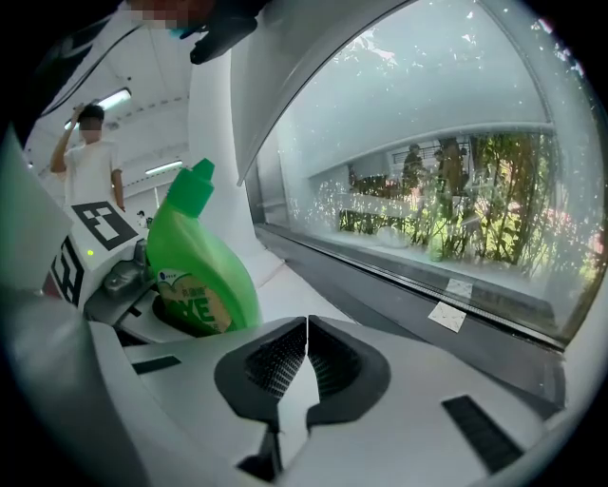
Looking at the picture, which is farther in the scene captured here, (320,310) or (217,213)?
(217,213)

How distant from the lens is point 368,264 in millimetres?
296

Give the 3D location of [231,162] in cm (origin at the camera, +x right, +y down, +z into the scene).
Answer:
(-32.3, -36.0, 54.1)

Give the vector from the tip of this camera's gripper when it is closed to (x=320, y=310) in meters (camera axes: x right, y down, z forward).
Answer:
(0.037, 0.074, 0.151)

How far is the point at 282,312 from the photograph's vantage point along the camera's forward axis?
0.891 ft

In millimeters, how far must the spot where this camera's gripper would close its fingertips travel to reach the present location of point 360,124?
523

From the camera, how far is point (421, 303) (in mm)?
173

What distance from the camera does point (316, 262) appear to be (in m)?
0.358

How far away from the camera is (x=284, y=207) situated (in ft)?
3.134

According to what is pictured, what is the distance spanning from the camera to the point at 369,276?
25.7 centimetres

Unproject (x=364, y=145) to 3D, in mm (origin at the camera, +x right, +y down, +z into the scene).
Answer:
(185, -307, 375)

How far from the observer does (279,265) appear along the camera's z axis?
47.6 cm

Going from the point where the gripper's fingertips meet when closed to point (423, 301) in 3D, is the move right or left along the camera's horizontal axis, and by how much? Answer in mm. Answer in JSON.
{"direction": "right", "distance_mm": 188}

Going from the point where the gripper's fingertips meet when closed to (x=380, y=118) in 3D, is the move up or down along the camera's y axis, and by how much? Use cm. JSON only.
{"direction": "up", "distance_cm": 40.0}

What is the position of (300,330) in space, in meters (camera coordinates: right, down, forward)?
(-0.003, 0.062, 0.093)

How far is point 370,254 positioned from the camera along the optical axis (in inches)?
13.80

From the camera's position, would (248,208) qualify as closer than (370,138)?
No

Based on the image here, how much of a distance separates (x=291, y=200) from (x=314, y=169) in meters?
0.289

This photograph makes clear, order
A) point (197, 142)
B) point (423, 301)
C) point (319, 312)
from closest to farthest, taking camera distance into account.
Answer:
1. point (423, 301)
2. point (319, 312)
3. point (197, 142)

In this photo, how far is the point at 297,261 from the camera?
404 millimetres

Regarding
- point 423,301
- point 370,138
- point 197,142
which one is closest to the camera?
point 423,301

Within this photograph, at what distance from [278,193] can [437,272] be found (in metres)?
0.963

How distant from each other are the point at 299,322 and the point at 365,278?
0.200 metres

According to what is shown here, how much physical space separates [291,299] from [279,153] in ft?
2.804

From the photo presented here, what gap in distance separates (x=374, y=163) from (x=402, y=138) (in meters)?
0.114

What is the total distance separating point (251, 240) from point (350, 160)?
540 millimetres

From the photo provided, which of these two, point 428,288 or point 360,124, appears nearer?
point 428,288
